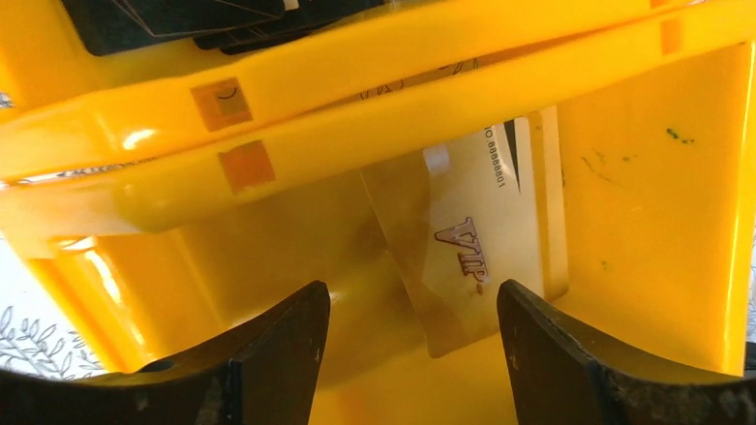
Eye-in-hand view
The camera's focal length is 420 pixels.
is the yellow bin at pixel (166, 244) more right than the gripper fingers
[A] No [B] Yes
A
